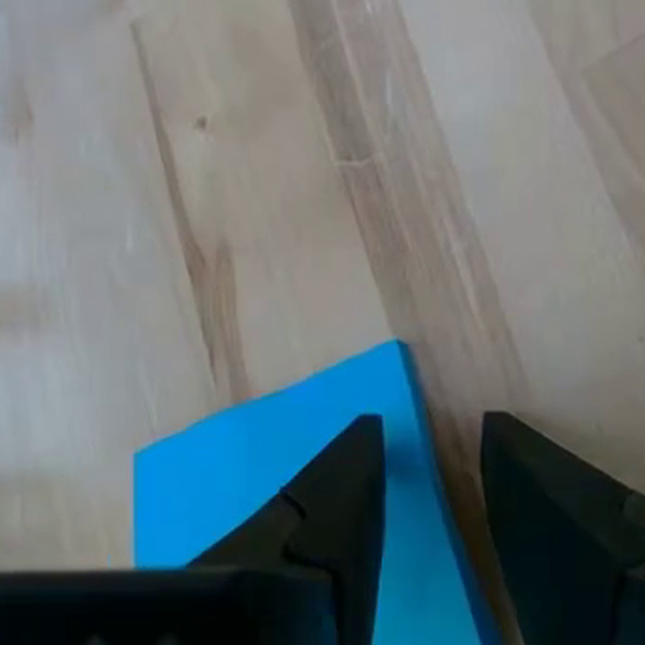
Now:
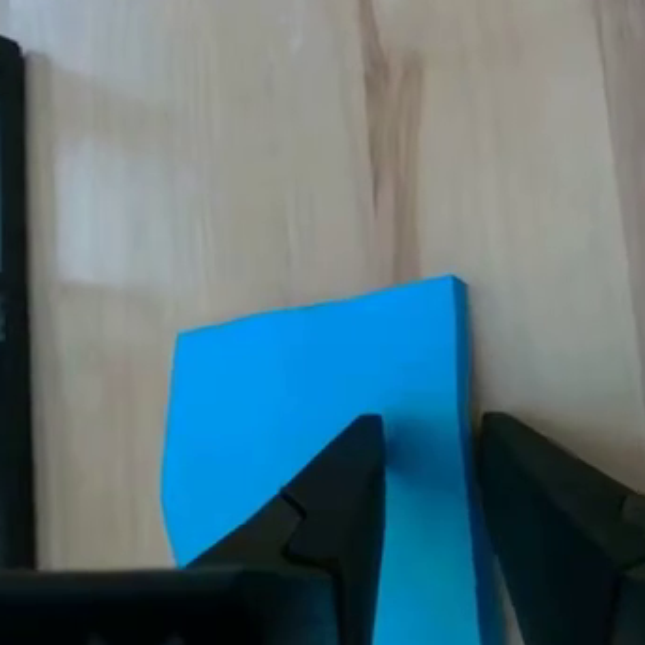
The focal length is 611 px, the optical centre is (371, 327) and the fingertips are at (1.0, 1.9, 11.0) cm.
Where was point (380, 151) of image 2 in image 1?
[210, 326]
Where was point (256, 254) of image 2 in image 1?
[125, 424]
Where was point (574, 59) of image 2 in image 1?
[341, 238]
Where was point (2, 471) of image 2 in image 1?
out of view
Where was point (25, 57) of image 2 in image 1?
out of view
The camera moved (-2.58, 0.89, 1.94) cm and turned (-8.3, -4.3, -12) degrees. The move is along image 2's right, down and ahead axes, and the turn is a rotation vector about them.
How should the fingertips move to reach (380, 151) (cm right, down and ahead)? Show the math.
Match in image 1: (210, 326)
Lens distortion: small
With the camera's turn undone = (210, 326) rotated by (8.3, 4.3, 12) degrees = (269, 209)
Parallax in x = 269 - 380 = -111 px
Pixels from centre = 269 - 371 = -102 px
Depth = (focal length * move right - pixels from centre * move ahead) / parallax = (611 * (-2.58) - (-102) * 1.94) / (-111) = (-1576.38 - (-197.88)) / (-111) = -1378.5 / (-111) = 12.4 cm
Right of the camera = (x - centre x) * depth / focal length = (380 - 371) * 12.4 / 611 = 0.2 cm
Down from the camera = (y - centre y) * depth / focal length = (151 - 327) * 12.4 / 611 = -3.6 cm
From the fingertips = (right, down, depth) - fingertips = (0.2, -3.6, 12.4) - (1.0, 1.9, 11.0) = (-0.8, -5.5, 1.4) cm
Between the fingers? no
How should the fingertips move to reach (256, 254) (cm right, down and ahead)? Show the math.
Match in image 1: (125, 424)
Lens distortion: small
With the camera's turn undone = (125, 424) rotated by (8.3, 4.3, 12) degrees = (173, 287)
Parallax in x = 173 - 256 = -83 px
Pixels from centre = 173 - 371 = -198 px
Depth = (focal length * move right - pixels from centre * move ahead) / parallax = (611 * (-2.58) - (-198) * 1.94) / (-83) = (-1576.38 - (-384.12)) / (-83) = -1192.26 / (-83) = 14.4 cm
Right of the camera = (x - centre x) * depth / focal length = (256 - 371) * 14.4 / 611 = -2.7 cm
Down from the camera = (y - centre y) * depth / focal length = (254 - 327) * 14.4 / 611 = -1.7 cm
From the fingertips = (right, down, depth) - fingertips = (-2.7, -1.7, 14.4) - (1.0, 1.9, 11.0) = (-3.7, -3.6, 3.4) cm
Between the fingers? no
